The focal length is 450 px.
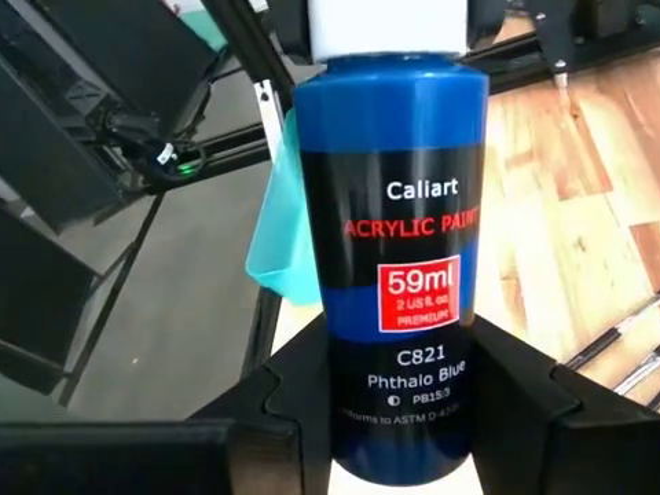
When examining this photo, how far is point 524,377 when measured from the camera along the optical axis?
67 mm

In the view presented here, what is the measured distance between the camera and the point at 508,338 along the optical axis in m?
0.083

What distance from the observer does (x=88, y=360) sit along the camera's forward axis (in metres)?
1.917

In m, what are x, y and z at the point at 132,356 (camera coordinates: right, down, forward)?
(-0.781, 0.435, 1.813)

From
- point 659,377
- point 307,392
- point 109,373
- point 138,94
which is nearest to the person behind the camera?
point 307,392

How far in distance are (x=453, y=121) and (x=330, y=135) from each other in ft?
0.061

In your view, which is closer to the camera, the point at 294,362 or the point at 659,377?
the point at 294,362

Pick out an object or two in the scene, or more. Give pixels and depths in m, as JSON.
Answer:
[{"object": "phthalo blue bottle", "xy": [391, 248], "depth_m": 0.070}]

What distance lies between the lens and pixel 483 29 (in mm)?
70

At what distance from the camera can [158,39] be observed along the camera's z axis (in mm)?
2885

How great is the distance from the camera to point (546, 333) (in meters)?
0.318

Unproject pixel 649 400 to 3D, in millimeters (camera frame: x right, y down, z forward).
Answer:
(200, 96, 263)

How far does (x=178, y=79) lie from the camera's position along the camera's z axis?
2.957 metres

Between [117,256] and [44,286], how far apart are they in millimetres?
381

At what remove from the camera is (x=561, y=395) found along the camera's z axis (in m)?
0.061

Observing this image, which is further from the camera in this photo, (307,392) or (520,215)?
(520,215)

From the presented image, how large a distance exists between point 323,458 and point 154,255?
2270 mm

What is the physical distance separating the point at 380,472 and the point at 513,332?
0.279m
